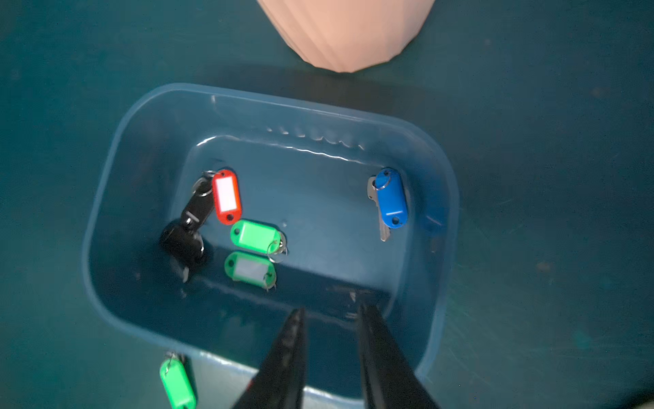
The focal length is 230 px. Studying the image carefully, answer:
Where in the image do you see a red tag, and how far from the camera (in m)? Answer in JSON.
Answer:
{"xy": [226, 196], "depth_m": 0.213}

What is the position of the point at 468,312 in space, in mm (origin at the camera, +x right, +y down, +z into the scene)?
(120, 89, 191)

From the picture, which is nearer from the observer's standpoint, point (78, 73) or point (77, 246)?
point (77, 246)

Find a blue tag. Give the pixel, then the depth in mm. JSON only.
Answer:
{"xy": [390, 198], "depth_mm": 197}

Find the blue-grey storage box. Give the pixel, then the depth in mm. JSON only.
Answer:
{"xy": [268, 101], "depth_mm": 166}

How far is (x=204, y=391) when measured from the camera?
207 mm

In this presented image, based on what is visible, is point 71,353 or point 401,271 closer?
point 401,271

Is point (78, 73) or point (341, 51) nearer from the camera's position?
point (341, 51)

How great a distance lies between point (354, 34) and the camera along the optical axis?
0.164 meters

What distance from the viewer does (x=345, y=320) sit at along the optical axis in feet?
0.654

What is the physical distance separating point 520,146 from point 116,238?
1.117 feet

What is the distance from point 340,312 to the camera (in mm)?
201

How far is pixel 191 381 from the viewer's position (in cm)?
20.9

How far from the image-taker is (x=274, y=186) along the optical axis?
0.219m

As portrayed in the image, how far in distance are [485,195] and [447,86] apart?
0.322ft

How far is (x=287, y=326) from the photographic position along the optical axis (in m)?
0.081

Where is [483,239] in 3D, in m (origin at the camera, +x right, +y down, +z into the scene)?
(0.135, 0.033, 0.195)

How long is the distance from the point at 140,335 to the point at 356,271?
15.8 cm

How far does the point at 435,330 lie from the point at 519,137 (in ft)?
0.571

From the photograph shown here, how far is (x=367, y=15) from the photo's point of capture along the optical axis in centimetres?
14.8
